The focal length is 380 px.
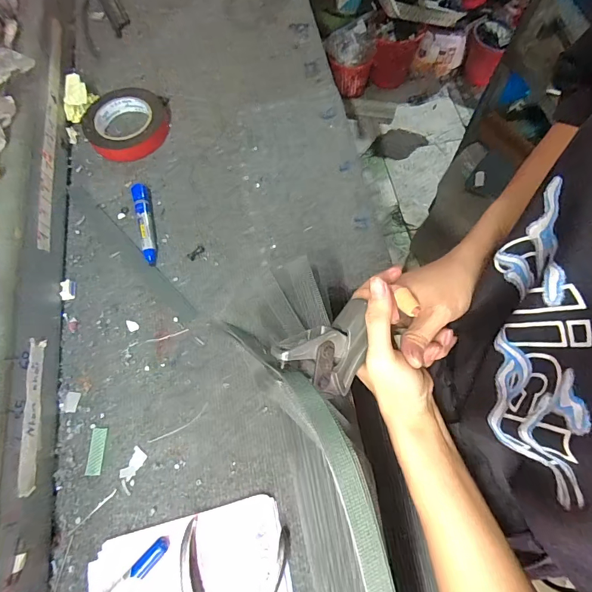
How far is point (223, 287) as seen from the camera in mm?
475

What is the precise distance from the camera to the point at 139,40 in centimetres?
68.4

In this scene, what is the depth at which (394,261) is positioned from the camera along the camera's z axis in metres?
1.636

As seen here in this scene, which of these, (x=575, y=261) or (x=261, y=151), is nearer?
(x=575, y=261)

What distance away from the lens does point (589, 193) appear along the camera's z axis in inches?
7.61

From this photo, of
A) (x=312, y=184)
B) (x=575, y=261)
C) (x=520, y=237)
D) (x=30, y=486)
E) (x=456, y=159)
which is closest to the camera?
(x=575, y=261)

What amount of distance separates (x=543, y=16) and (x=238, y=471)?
3.460 ft

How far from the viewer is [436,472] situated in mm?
276

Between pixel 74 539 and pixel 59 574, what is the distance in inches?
1.18

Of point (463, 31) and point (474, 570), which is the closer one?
point (474, 570)

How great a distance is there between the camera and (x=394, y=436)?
0.919 feet

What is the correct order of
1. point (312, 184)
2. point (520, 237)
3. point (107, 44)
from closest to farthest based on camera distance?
point (520, 237), point (312, 184), point (107, 44)

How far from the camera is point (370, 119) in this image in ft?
6.403

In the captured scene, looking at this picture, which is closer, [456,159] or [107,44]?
[107,44]

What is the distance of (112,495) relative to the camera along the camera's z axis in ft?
1.286

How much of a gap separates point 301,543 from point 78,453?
25.5 cm

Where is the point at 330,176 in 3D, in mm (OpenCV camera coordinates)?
(50, -170, 538)

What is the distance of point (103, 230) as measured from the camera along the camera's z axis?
519 millimetres

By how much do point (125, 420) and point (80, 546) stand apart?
0.122 metres

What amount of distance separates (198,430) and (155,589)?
14.3 cm

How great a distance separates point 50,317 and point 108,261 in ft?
0.320

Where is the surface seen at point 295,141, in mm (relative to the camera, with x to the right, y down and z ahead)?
(-1, -232, 569)

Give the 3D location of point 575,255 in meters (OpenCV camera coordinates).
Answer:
(0.146, -0.021, 0.197)
